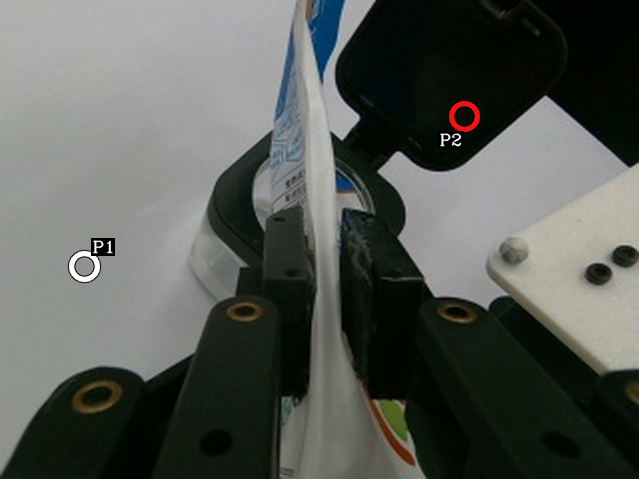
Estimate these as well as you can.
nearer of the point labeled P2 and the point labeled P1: point labeled P2
